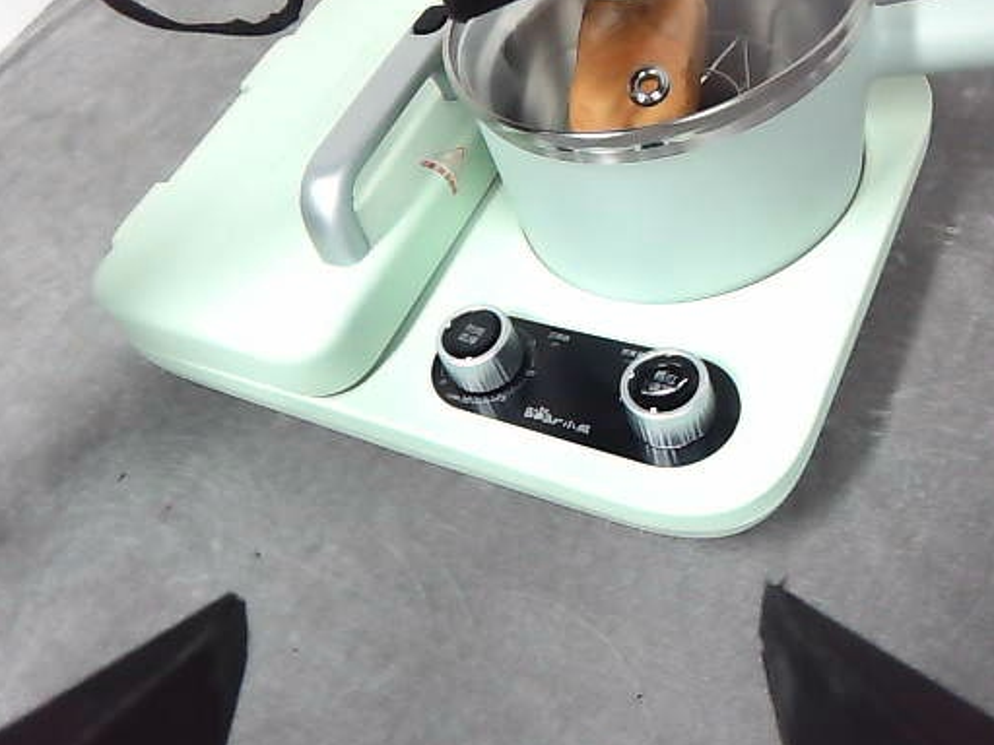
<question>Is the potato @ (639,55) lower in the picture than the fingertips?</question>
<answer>no</answer>
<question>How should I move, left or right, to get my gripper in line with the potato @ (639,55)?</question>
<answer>right</answer>
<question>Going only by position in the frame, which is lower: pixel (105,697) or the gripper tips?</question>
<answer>pixel (105,697)</answer>
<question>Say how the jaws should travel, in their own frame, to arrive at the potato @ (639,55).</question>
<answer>right: 2.0 inches, up: 3.0 inches and forward: 9.7 inches</answer>
